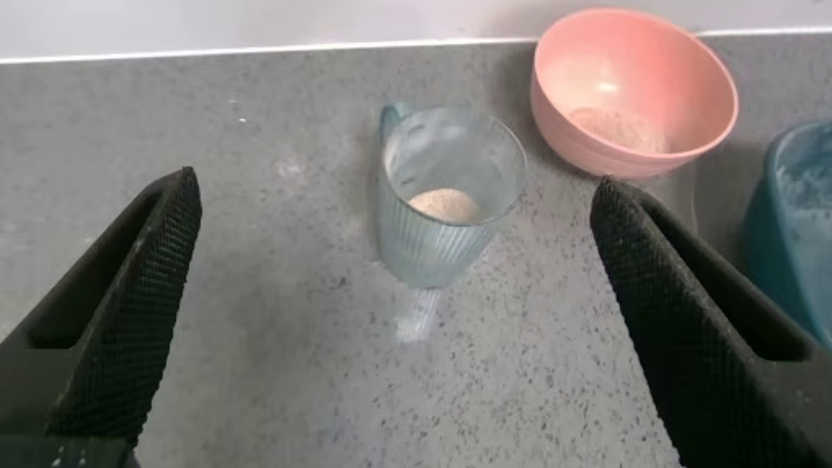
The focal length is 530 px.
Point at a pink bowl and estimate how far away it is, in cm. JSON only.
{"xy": [633, 88], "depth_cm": 43.8}
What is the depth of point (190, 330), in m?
0.36
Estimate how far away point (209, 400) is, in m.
0.33
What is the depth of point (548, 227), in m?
0.40
